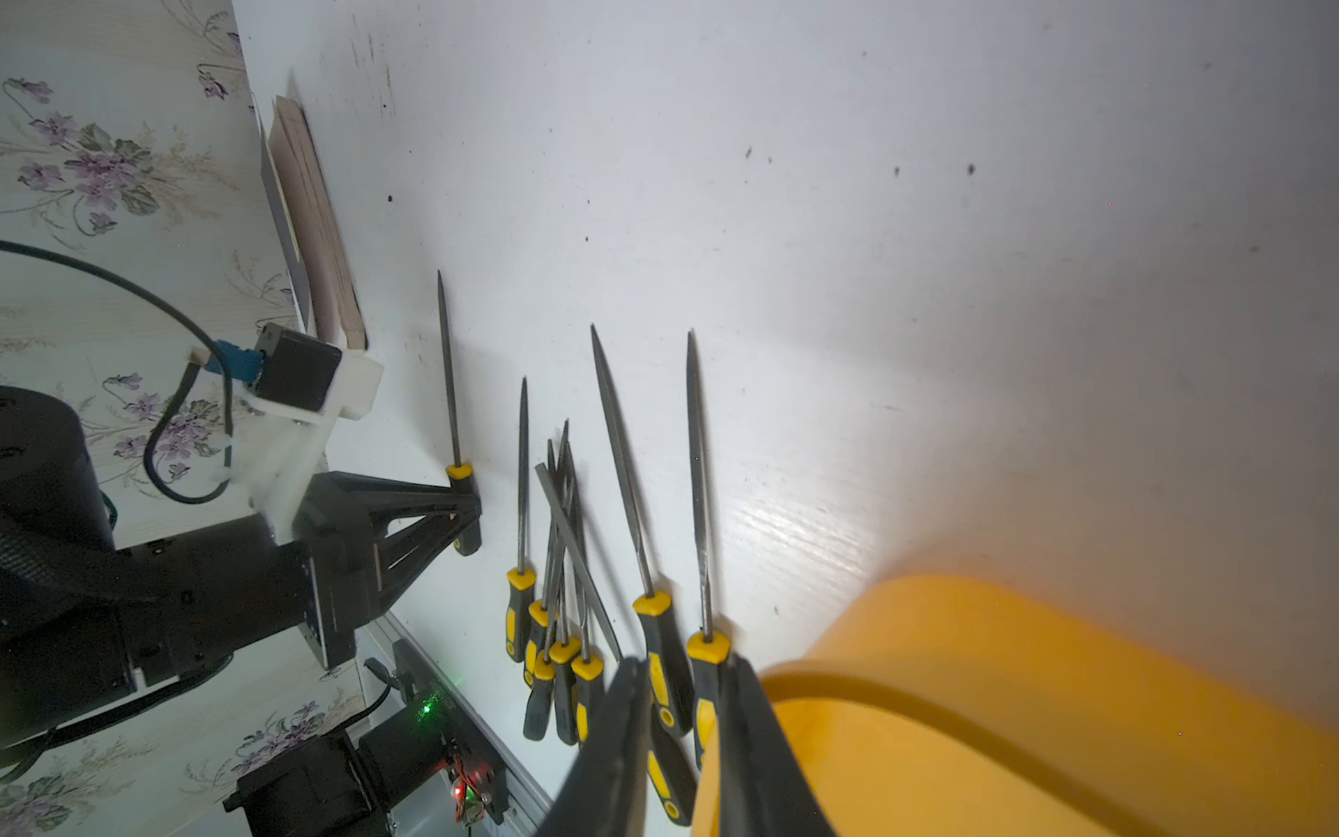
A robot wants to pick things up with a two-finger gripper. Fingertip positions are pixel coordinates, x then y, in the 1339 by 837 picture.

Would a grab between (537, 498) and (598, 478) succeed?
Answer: Yes

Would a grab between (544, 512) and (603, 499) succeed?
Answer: Yes

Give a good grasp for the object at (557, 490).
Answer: [[561, 544], [610, 537]]

